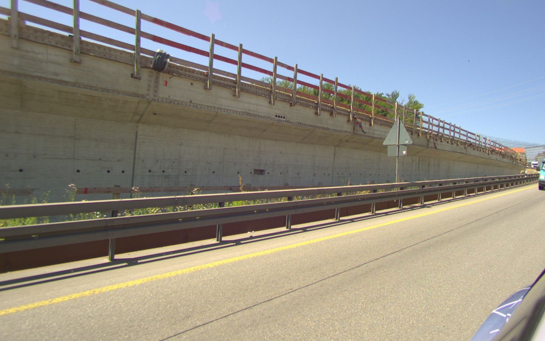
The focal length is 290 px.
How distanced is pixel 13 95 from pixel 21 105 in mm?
387

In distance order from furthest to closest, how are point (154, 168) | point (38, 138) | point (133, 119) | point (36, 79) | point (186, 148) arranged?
point (186, 148)
point (154, 168)
point (133, 119)
point (38, 138)
point (36, 79)

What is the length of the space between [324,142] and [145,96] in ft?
30.1

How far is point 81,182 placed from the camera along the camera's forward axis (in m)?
8.06

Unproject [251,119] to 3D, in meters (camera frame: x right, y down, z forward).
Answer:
(-0.78, -1.80, 10.69)

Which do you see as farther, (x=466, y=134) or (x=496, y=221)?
(x=466, y=134)

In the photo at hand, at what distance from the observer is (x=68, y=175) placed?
25.8 ft

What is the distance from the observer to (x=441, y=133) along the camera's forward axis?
2280 cm

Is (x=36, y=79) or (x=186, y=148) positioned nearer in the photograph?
(x=36, y=79)

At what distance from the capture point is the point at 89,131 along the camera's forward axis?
812 cm

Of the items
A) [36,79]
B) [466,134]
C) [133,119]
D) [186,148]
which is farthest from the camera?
[466,134]

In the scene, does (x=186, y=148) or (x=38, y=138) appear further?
(x=186, y=148)

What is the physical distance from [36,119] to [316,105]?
386 inches

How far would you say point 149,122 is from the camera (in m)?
9.11

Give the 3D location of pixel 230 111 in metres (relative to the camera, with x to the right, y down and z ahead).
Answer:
(-1.44, -1.96, 9.94)

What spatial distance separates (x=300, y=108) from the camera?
12177 millimetres

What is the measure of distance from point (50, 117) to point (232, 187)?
5.25 m

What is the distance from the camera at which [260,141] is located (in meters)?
12.2

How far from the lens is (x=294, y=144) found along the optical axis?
13.5 m

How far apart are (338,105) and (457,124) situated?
16.8 m

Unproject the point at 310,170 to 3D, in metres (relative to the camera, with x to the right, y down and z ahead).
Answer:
(1.88, 0.00, 14.37)

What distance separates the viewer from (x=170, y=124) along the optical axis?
9515mm

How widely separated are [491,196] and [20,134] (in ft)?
63.6
